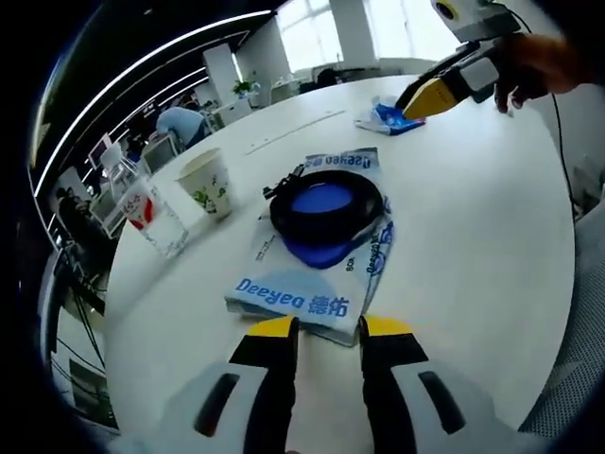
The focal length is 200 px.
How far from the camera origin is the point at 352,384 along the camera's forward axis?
3.95 inches

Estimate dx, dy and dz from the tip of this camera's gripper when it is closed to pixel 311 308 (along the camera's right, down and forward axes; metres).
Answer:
(-0.005, 0.003, 0.011)

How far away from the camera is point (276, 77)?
3644 mm

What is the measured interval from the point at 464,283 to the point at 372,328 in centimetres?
9.2

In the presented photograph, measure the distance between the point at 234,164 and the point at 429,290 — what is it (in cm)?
40.6

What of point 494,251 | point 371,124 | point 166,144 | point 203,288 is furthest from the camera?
point 166,144

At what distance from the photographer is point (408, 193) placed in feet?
0.670

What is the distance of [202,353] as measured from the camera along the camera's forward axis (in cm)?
12.8

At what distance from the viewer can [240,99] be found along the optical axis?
236.0cm

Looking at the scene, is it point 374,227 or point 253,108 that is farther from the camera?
point 253,108

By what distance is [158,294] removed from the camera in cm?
18.2

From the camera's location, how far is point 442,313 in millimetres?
116

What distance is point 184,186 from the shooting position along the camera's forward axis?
19.8cm

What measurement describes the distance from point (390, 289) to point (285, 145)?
0.344m

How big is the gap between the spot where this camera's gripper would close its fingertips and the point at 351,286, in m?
0.033

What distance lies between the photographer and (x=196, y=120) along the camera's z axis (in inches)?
69.00

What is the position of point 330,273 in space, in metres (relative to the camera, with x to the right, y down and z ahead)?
(0.006, 0.032, 0.154)

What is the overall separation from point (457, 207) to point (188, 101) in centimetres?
624.5

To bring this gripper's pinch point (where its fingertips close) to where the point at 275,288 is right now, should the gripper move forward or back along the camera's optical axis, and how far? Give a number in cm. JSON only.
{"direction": "forward", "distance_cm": 2.9}

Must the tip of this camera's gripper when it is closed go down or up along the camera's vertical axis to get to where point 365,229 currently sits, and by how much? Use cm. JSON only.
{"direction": "up", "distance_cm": 5.4}

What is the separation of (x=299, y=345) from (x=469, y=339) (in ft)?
0.402

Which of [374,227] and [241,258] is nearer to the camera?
[374,227]

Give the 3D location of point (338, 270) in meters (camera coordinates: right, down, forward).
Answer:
(0.013, 0.029, 0.154)

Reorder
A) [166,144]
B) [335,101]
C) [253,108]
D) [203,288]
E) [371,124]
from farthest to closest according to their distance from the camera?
[253,108] → [166,144] → [335,101] → [371,124] → [203,288]

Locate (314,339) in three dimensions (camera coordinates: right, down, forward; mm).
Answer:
(-6, 75, 127)

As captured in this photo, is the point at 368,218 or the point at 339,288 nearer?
the point at 339,288

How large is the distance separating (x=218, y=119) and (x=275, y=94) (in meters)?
0.981
